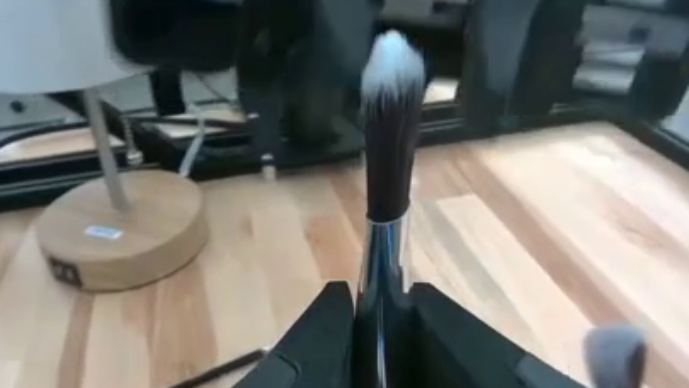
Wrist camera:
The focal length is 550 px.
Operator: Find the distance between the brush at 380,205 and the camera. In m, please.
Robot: I'd estimate 0.09 m.
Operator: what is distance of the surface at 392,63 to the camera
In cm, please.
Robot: I'd estimate 8 cm.
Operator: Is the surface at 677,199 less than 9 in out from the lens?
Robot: No.
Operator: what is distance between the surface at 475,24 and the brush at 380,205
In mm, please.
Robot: It's about 85 mm.
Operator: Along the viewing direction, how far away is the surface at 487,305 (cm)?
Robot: Somewhere near 41 cm.
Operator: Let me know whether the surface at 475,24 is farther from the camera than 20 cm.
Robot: No.
